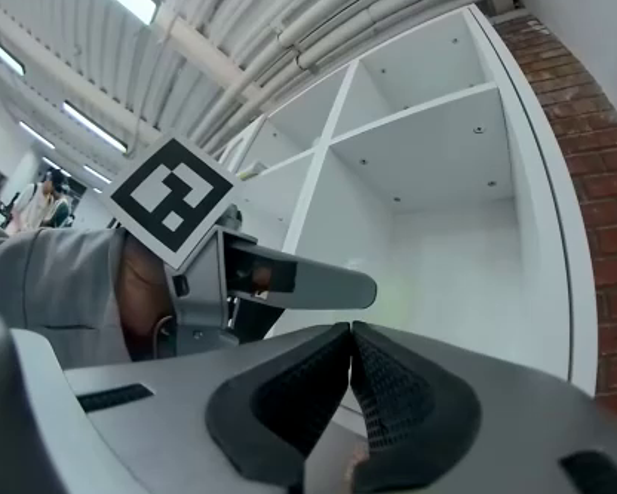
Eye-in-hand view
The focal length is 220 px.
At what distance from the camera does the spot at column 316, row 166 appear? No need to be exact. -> roughly 13 inches
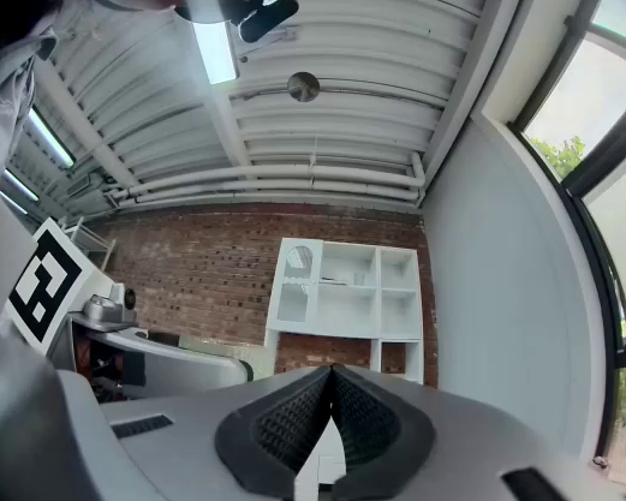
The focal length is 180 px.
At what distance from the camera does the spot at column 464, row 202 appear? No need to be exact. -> roughly 41 inches
